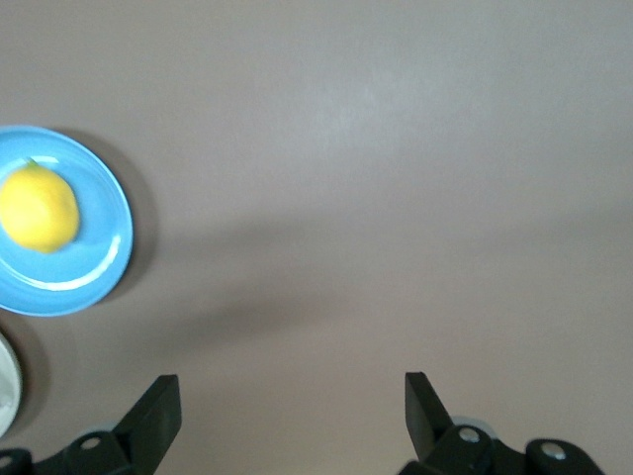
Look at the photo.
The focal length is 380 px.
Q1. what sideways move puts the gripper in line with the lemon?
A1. left 9.9 inches

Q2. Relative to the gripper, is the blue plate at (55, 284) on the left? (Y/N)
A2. Y

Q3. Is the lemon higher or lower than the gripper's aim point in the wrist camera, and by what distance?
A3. up 2.8 inches

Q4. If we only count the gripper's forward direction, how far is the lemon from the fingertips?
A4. ~8.0 inches

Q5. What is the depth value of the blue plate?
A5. ~16.6 inches

